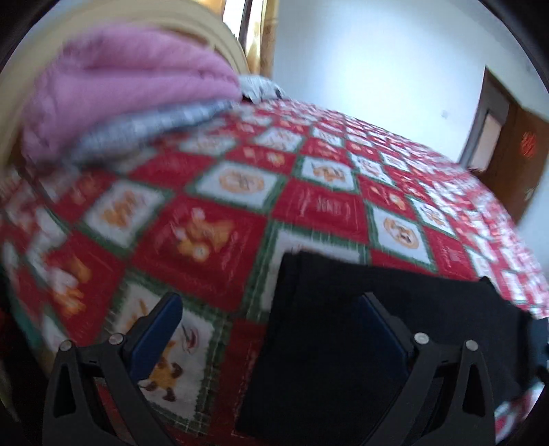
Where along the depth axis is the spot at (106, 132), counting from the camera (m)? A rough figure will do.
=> 0.19 m
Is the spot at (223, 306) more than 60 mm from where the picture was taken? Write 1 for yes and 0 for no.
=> 1
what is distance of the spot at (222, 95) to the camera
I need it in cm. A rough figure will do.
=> 45 cm
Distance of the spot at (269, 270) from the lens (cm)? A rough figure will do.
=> 15 cm
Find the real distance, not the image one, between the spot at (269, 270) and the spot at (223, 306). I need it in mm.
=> 42 mm
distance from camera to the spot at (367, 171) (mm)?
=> 338 mm
